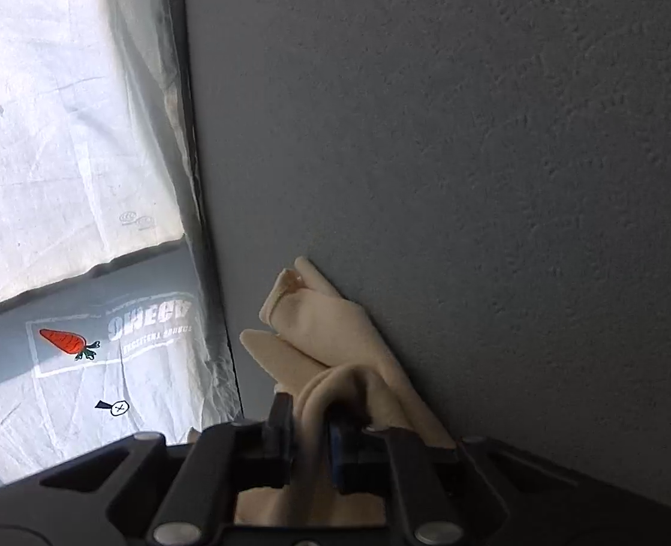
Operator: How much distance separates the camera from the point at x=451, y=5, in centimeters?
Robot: Roughly 8.6 cm.
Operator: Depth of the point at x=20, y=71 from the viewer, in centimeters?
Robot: Its depth is about 22.5 cm.
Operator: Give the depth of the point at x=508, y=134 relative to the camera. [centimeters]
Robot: Approximately 8.7 cm.
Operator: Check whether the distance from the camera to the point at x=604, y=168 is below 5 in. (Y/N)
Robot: Y.
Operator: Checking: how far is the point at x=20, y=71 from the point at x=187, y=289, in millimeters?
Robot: It comes to 265 mm.
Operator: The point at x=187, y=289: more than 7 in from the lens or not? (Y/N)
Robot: Y.
